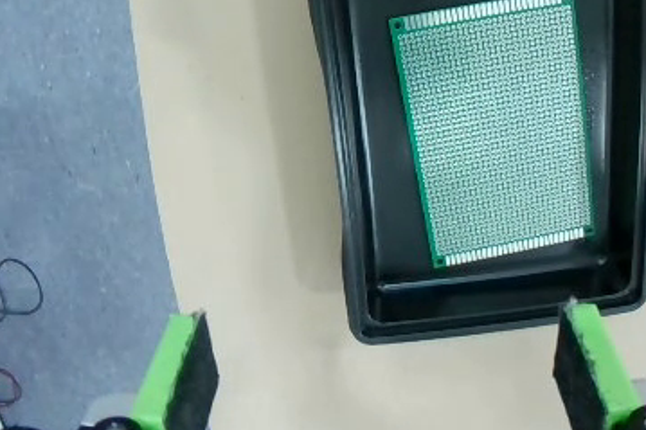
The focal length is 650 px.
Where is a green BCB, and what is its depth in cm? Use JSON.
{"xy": [493, 128], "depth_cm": 28.3}
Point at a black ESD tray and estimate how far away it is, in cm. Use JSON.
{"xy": [342, 135], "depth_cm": 25.0}
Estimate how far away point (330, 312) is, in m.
0.310
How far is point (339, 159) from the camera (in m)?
0.251
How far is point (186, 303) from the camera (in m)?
0.305
